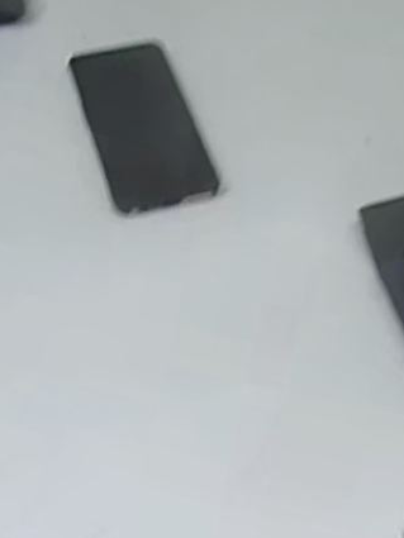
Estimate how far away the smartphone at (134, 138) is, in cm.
58.0
